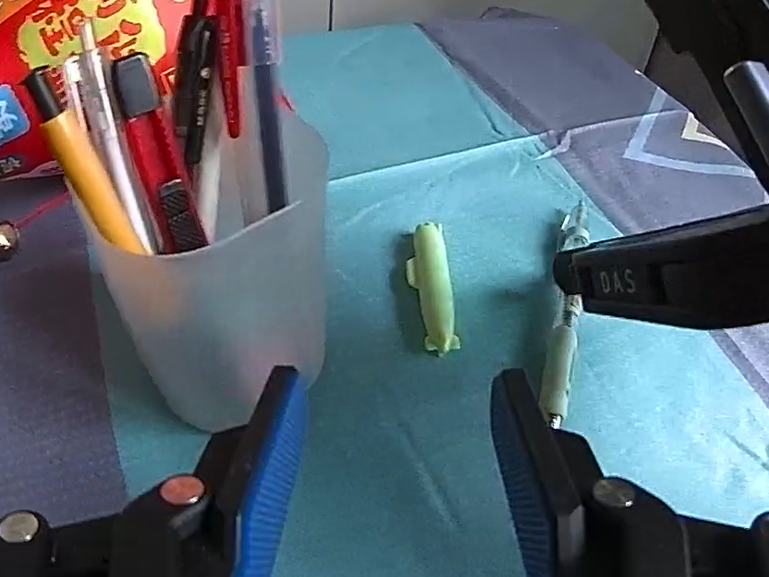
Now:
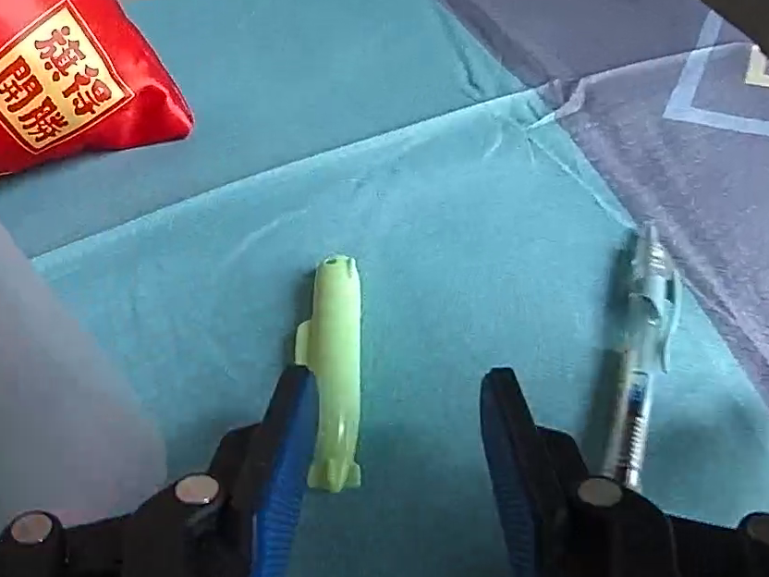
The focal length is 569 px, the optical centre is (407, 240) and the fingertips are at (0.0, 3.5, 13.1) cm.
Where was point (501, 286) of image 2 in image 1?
[529, 248]
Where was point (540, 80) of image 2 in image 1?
[540, 130]
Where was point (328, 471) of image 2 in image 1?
[436, 340]
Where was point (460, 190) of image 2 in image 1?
[500, 193]
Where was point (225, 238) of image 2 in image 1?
[344, 212]
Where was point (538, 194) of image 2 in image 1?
[545, 199]
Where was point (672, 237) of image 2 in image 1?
[631, 229]
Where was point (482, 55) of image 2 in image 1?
[497, 111]
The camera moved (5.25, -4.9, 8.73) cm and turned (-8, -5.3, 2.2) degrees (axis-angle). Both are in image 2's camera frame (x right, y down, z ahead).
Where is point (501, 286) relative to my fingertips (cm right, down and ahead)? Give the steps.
In image 1: (529, 248)
Lens distortion: small
Without the rotation = (529, 248) rotated by (8, 5.3, -2.2) degrees = (585, 161)
Parallax in y = 161 - 286 = -125 px
Pixels from centre = 161 - 240 = -79 px
Depth = (focal length · move down - pixels from centre · move ahead) / parallax = (569 · (-4.9) - (-79) · 8.73) / (-125) = (-2788.1 - (-689.67)) / (-125) = -2098.43 / (-125) = 16.8 cm
Right of the camera = (x - centre x) · depth / focal length = (501 - 407) · 16.8 / 569 = 2.8 cm
Down from the camera = (y - centre y) · depth / focal length = (286 - 240) · 16.8 / 569 = 1.4 cm
Offset = (right, down, depth) - fingertips = (2.8, 1.4, 16.8) - (0.0, 3.5, 13.1) = (2.8, -2.1, 3.7) cm
Between the fingers? no
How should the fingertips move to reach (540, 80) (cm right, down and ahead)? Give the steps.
In image 1: (540, 130)
Lens distortion: small
Without the rotation = (540, 130) rotated by (8, 5.3, -2.2) degrees = (597, 34)
Parallax in x = 597 - 540 = 57 px
Pixels from centre = 597 - 407 = 190 px
Depth = (focal length · move right - pixels from centre · move ahead) / parallax = (569 · 5.25 - 190 · 8.73) / 57 = (2987.25 - 1658.7) / 57 = 1328.55 / 57 = 23.3 cm
Right of the camera ≈ 5.7 cm
Down from the camera ≈ -6.9 cm
Offset = (right, down, depth) - fingertips = (5.7, -6.9, 23.3) - (0.0, 3.5, 13.1) = (5.7, -10.4, 10.2) cm
Between the fingers? no
